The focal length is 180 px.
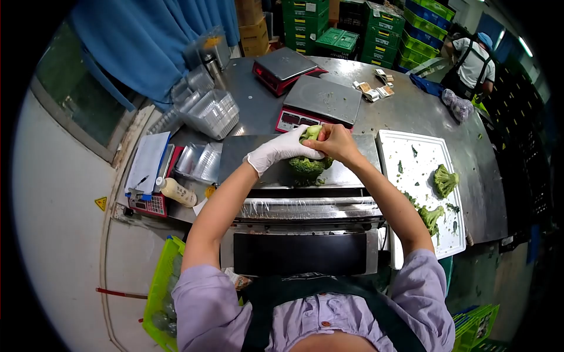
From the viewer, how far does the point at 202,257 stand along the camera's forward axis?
9.92 inches

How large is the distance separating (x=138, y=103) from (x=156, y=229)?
755 mm

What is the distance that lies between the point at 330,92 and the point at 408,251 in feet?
2.11

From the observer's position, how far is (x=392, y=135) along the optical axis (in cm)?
65.3

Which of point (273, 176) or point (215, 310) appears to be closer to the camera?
point (215, 310)

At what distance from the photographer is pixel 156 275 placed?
539mm

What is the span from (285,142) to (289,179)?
155 millimetres

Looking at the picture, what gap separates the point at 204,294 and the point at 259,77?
3.221 feet

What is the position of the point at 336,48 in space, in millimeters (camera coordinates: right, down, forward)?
(483, -1326, 1417)

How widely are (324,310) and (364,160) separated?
272mm

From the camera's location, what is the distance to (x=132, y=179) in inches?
22.68

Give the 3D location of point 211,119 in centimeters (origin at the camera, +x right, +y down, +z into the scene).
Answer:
(-29.4, -23.2, 61.6)

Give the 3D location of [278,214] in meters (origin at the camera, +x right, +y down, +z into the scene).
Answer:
(-0.024, 0.089, 0.462)

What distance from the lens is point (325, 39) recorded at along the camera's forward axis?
143.4cm

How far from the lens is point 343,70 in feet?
2.90

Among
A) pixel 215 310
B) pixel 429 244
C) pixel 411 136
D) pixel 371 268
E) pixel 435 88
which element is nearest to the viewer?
pixel 215 310

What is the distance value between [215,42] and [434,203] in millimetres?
1373

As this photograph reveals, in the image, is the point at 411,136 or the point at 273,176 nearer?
the point at 273,176

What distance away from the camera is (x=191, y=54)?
0.78 metres

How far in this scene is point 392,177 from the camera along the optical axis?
1.976ft

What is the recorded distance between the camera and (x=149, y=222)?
808mm

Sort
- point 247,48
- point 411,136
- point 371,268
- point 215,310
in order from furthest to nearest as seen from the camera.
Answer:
point 247,48 → point 411,136 → point 371,268 → point 215,310

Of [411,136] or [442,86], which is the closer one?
[411,136]
